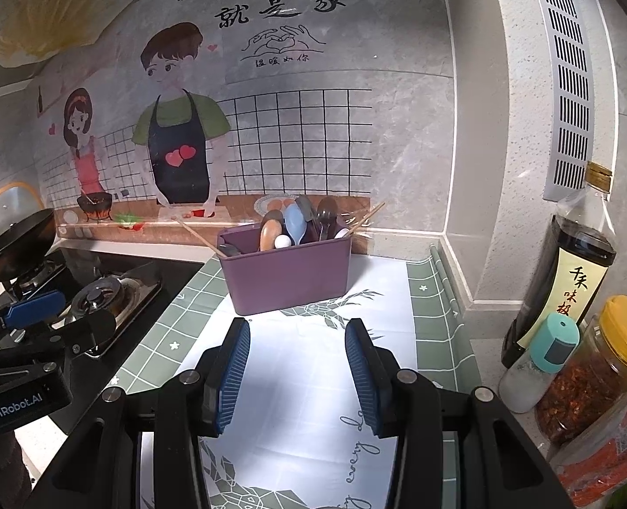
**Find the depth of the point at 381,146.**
The depth is 42.2 centimetres.

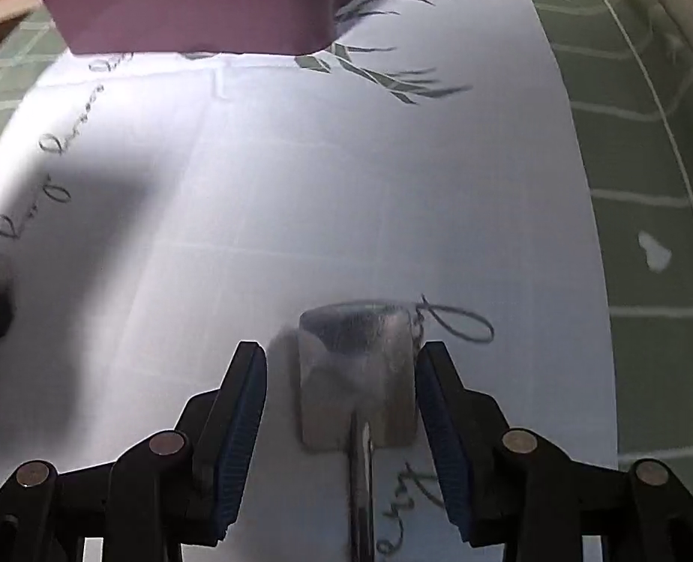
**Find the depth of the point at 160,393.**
The depth is 13.2 centimetres.

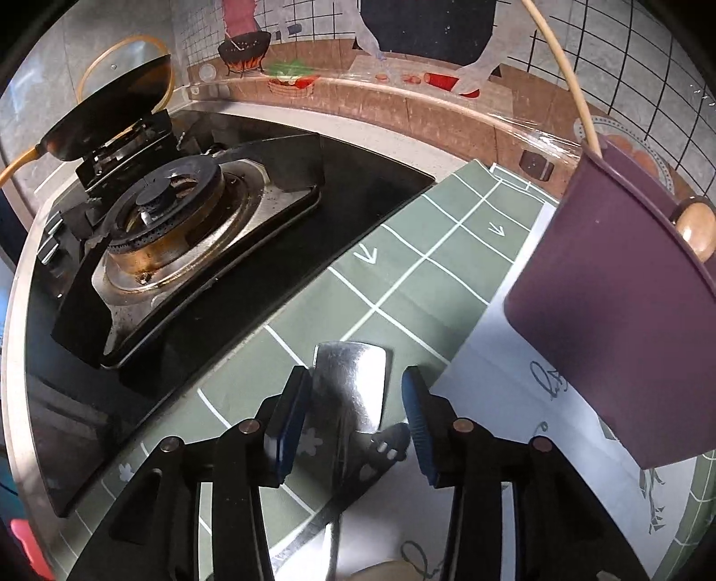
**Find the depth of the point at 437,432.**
The depth is 7.4 centimetres.

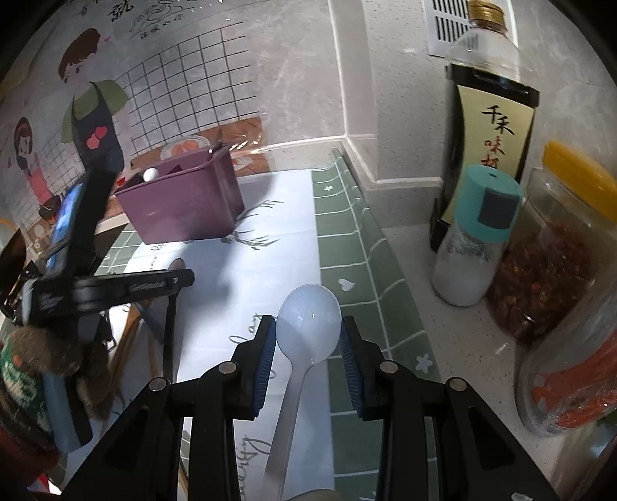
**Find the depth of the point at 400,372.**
The depth is 7.3 centimetres.

